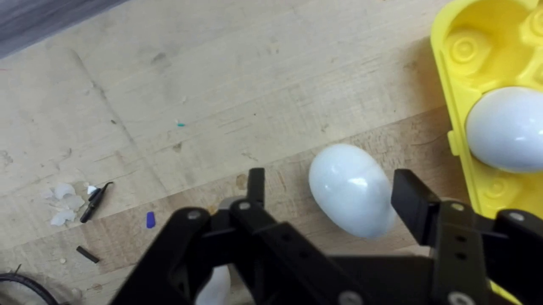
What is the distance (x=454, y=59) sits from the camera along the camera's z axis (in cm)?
19.2

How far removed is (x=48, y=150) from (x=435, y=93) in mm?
283

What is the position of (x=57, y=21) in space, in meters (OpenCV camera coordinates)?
(-0.150, -0.092, 0.217)

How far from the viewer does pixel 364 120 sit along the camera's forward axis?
210 millimetres

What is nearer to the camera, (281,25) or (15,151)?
(281,25)

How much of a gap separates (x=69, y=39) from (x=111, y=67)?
3.5 cm

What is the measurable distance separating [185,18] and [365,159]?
0.149m

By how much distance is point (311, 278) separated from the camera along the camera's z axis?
0.250 feet

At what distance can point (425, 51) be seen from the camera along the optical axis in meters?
0.196

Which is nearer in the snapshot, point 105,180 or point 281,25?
point 281,25

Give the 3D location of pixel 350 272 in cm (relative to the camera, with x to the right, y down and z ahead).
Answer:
(2.2, 3.4, 8.8)

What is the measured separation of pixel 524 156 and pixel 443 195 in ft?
0.250

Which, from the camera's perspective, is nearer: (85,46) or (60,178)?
(85,46)

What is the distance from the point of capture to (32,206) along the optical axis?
0.254 m

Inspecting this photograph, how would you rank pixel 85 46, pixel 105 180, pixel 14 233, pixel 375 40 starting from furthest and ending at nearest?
pixel 14 233 > pixel 105 180 > pixel 85 46 > pixel 375 40

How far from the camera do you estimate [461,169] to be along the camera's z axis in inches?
8.32

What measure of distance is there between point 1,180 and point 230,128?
195 millimetres

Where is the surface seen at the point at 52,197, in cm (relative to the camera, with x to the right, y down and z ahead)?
(-17.7, 3.5, 25.0)

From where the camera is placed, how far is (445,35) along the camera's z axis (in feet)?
0.588

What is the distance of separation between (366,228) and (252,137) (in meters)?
0.097

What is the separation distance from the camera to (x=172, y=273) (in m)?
0.085

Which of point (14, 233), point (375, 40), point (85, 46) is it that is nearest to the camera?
point (375, 40)

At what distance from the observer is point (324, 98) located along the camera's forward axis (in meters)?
0.210
